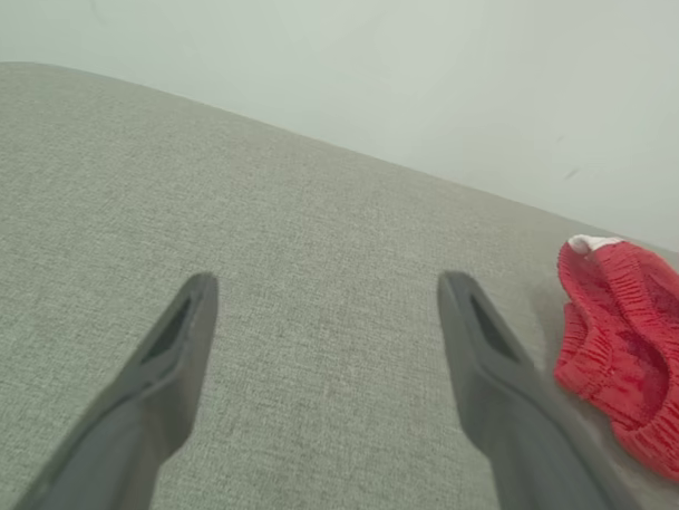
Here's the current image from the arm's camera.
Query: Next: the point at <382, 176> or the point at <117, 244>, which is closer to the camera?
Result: The point at <117, 244>
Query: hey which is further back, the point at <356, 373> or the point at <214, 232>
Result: The point at <214, 232>
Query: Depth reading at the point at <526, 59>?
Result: 23.9 inches
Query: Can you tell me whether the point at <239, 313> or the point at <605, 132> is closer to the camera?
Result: The point at <239, 313>
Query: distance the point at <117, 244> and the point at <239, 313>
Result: 3.0 inches
